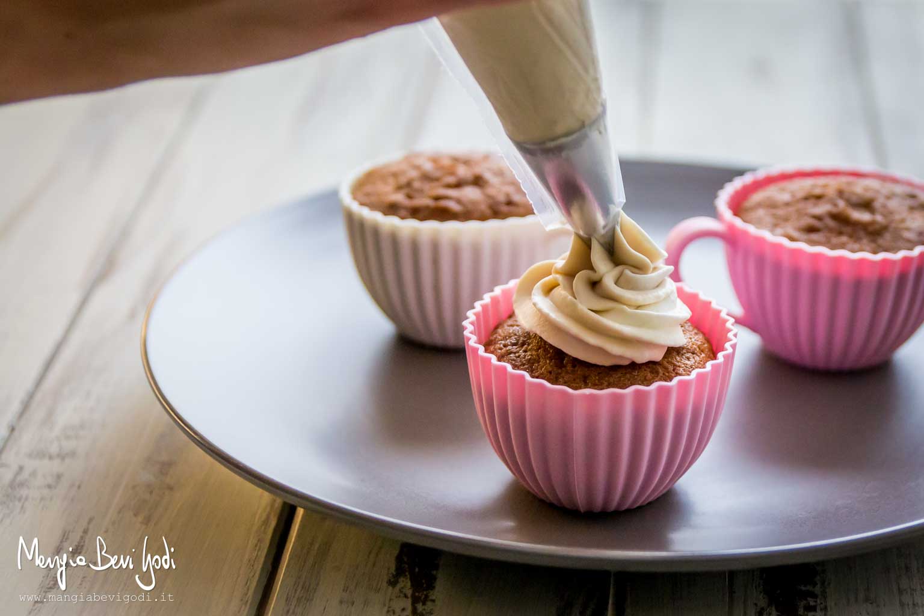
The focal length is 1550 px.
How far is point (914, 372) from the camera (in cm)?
52.2
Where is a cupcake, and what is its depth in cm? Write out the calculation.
Position in the image: (598, 372)
Endpoints: (573, 508), (628, 217)
Span in pixels = √((628 − 573)² + (508 − 217)²) = 296 px
True span ≈ 8.2 cm
Distance from the camera = focal length × true span ÷ span in pixels = 1550 × 8.2 ÷ 296 = 42.9 cm
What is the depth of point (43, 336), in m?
0.577
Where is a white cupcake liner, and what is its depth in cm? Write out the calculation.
Position in the image: (438, 262)
Endpoints: (353, 258), (560, 255)
Span in pixels = √((560 − 353)² + (258 − 255)²) = 207 px
True span ≈ 7.1 cm
Distance from the camera = focal length × true span ÷ span in pixels = 1550 × 7.1 ÷ 207 = 53.2 cm
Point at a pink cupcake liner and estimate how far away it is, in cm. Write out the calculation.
Position in the image: (597, 421)
Endpoints: (477, 410), (715, 423)
Span in pixels = √((715 − 477)² + (423 − 410)²) = 238 px
True span ≈ 6.6 cm
Distance from the camera = focal length × true span ÷ span in pixels = 1550 × 6.6 ÷ 238 = 43.0 cm
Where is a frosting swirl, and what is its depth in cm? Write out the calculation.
Position in the image: (604, 300)
Endpoints: (514, 298), (687, 308)
Span in pixels = √((687 − 514)² + (308 − 298)²) = 173 px
True span ≈ 4.9 cm
Distance from the camera = focal length × true span ÷ span in pixels = 1550 × 4.9 ÷ 173 = 43.9 cm
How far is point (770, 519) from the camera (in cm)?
43.7
